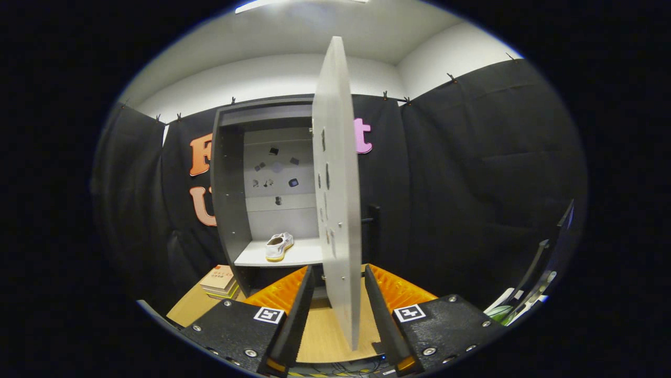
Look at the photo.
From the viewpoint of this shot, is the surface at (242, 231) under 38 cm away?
no
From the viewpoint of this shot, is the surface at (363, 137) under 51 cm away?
no
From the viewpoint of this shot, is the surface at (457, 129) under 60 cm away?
no
